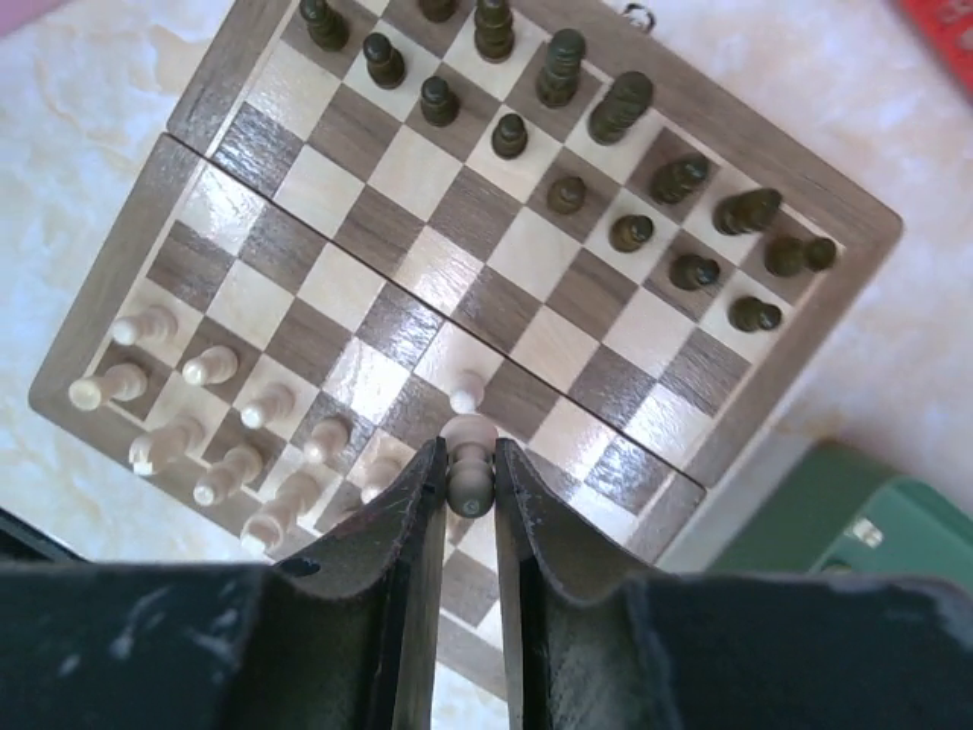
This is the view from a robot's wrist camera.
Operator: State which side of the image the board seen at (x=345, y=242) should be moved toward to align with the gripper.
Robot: right
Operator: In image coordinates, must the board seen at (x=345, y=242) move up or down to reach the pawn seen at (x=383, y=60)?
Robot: up
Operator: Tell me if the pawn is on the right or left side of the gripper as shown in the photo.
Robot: left
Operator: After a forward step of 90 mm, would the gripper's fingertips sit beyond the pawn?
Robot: no
